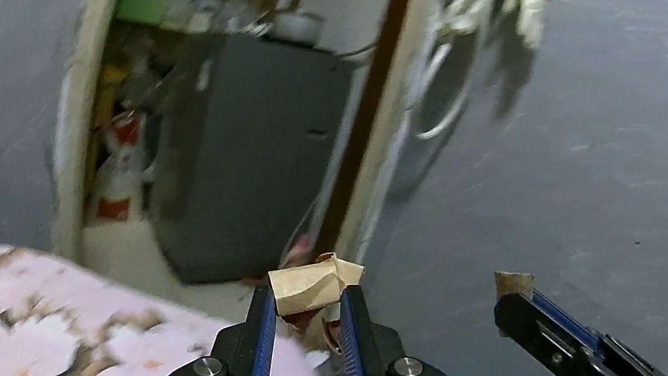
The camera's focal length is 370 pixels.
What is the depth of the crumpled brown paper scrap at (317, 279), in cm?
15.6
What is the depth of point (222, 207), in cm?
115.9
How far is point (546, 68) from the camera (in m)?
0.64
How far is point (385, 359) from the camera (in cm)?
8.5
